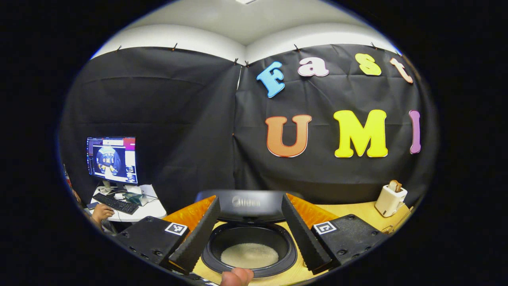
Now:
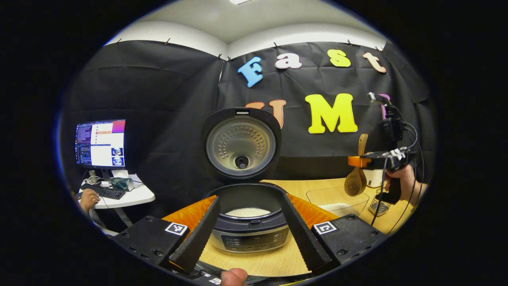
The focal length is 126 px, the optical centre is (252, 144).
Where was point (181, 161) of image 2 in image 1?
[196, 176]
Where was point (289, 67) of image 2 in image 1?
[315, 75]
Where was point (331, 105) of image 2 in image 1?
[362, 124]
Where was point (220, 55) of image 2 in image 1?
[236, 60]
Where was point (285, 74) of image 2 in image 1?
[310, 83]
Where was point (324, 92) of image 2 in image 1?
[355, 107]
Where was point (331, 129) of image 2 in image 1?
[360, 153]
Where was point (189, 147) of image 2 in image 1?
[205, 163]
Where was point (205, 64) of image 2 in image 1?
[220, 71]
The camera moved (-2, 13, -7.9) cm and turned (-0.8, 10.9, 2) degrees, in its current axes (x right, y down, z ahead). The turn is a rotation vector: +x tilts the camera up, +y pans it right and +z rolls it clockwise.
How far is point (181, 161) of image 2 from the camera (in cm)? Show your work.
Match in image 1: (196, 176)
Lens distortion: too large to triangulate
Depth ≈ 81.1 cm
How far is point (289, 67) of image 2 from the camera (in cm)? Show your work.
Match in image 1: (315, 75)
Lens distortion: too large to triangulate
Depth ≈ 76.0 cm
